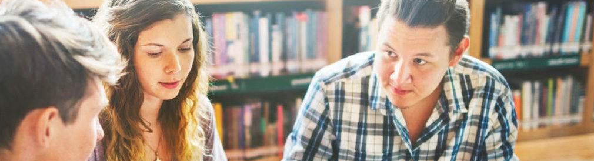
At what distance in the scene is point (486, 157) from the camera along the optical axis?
1597mm

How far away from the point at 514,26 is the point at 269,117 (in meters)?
1.34

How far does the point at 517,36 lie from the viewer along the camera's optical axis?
3191 mm

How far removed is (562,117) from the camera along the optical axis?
344 centimetres

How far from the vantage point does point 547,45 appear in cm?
325

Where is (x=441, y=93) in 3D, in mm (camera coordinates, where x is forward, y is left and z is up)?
(1592, -371, -34)

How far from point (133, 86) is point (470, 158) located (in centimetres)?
87

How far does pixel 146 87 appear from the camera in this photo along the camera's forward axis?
1.41 m

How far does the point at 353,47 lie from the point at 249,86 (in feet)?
1.84

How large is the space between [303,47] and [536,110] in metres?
1.41

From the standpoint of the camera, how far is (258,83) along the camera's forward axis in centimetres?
275

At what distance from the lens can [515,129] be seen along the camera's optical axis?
1634mm

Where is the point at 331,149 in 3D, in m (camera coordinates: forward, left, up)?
(1.63, -0.09, -0.18)

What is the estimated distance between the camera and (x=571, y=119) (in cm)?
346

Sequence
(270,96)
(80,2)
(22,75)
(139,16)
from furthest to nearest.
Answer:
(270,96) → (80,2) → (139,16) → (22,75)

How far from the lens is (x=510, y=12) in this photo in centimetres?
322

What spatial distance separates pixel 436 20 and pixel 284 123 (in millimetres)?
1571

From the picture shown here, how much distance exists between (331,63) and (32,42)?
6.77ft

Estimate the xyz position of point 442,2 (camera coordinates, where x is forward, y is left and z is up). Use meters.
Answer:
(1.42, -0.33, 0.18)

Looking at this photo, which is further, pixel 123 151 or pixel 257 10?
pixel 257 10

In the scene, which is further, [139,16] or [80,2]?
[80,2]

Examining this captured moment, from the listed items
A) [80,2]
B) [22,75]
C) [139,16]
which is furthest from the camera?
[80,2]

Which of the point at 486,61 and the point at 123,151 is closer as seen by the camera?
the point at 123,151
